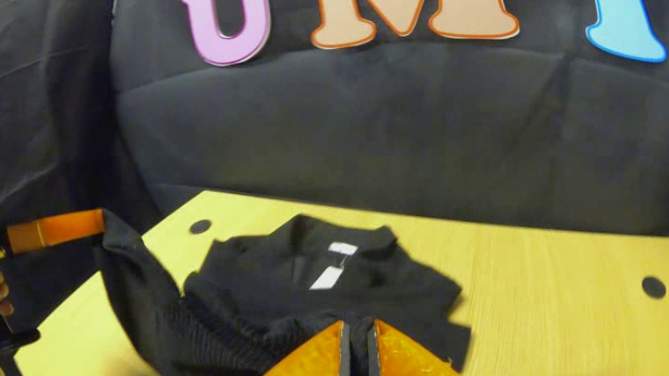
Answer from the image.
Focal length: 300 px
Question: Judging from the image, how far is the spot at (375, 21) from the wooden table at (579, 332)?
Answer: 23.6 in.

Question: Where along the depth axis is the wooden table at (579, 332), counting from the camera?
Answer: 9.3 in.

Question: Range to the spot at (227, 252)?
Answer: 18.8 in.

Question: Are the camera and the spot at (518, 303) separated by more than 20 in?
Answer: Nope.

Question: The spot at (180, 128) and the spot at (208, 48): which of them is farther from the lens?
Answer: The spot at (180, 128).

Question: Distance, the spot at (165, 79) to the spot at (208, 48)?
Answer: 7.2 in.

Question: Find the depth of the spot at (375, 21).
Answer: 17.6 in.

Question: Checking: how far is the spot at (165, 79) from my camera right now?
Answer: 26.9 in.

